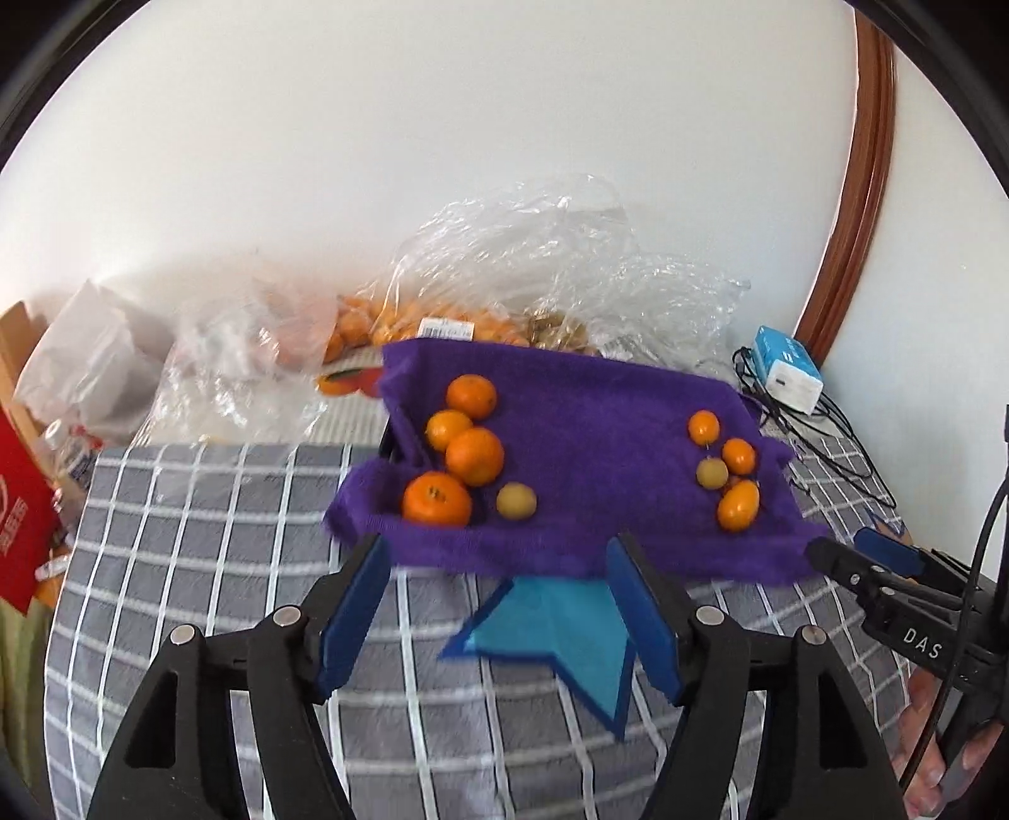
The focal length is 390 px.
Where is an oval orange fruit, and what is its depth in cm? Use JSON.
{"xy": [738, 504], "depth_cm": 24.8}
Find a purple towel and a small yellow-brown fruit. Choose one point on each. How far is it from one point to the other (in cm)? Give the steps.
Purple towel: pixel (586, 441), depth ≈ 31.6 cm
Small yellow-brown fruit: pixel (516, 501), depth ≈ 24.4 cm
Offset across the image ≈ 7.1 cm
Depth offset = 31.6 - 24.4 = 7.2 cm
Total distance = √(offset across the image² + depth offset²) = √(7.1² + 7.2²) = 10.1 cm
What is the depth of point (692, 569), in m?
0.223
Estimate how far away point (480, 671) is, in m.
0.180
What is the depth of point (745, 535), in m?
0.258
